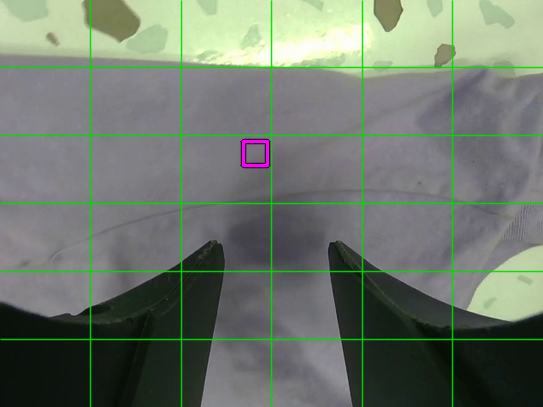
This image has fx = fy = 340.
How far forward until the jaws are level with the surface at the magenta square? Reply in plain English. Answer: The surface at the magenta square is 0.035 meters ahead.
